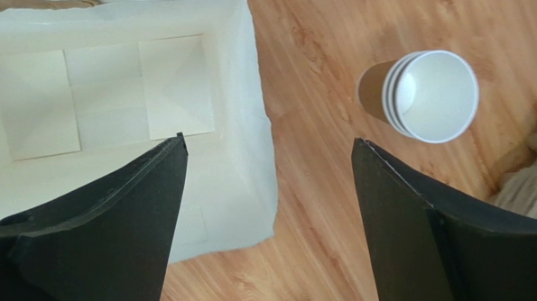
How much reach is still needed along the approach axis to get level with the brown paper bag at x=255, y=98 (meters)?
Roughly 0.028 m.
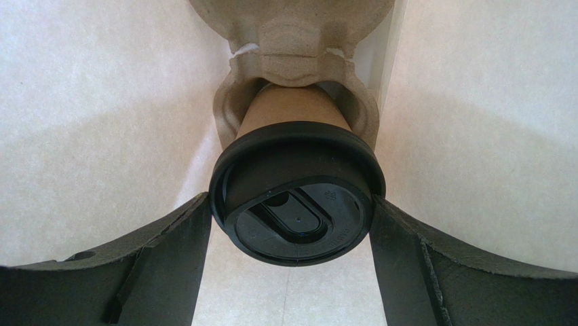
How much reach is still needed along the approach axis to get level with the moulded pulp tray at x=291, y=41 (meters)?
Roughly 0.069 m.
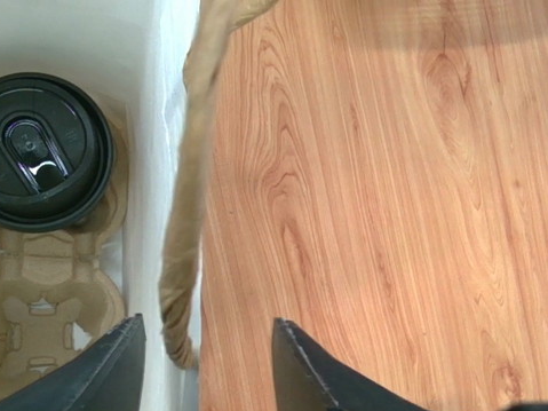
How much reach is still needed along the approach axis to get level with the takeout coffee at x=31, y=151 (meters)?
Roughly 0.135 m.
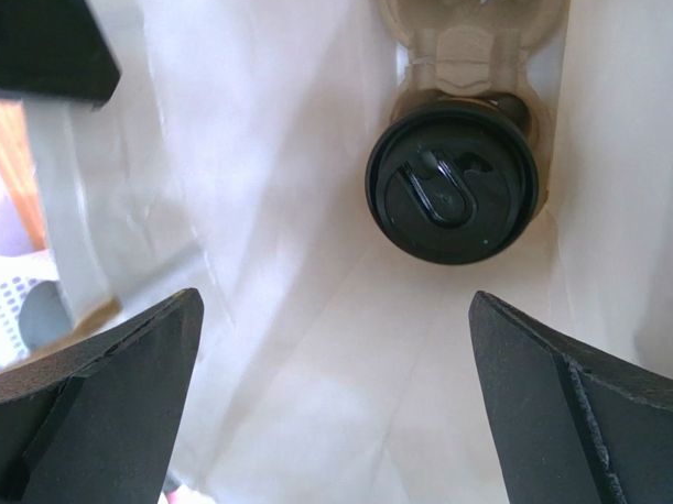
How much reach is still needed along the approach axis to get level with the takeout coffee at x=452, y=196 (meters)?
Roughly 0.093 m.
